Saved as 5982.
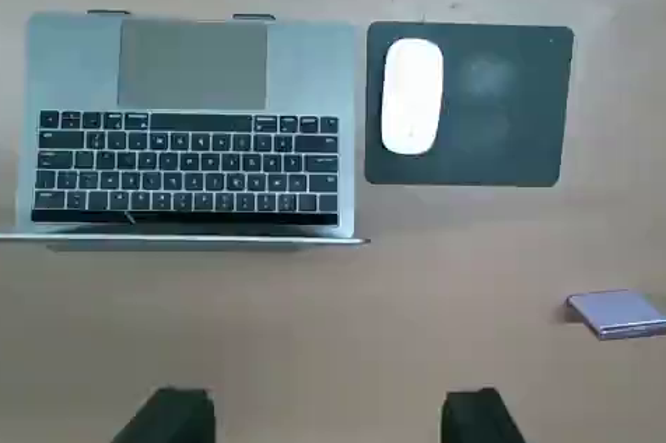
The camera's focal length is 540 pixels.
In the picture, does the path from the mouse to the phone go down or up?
Down.
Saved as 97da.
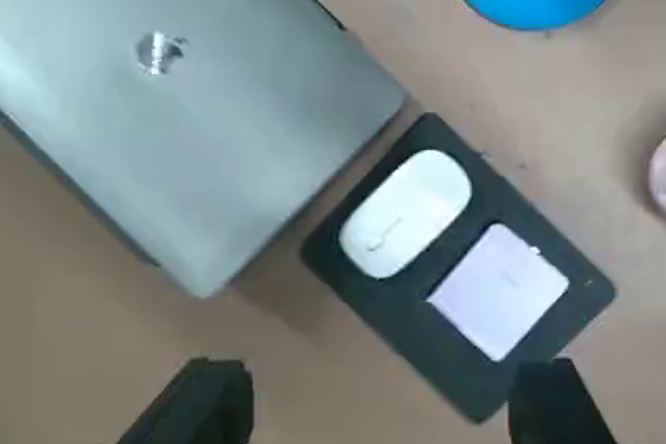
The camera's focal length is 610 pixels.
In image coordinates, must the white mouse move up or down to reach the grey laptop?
Up.
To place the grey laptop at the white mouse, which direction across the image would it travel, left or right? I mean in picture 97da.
Right.
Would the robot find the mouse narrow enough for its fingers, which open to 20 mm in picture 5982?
No.
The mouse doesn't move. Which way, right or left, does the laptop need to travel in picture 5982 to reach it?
Right.
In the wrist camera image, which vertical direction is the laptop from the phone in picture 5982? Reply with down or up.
Up.
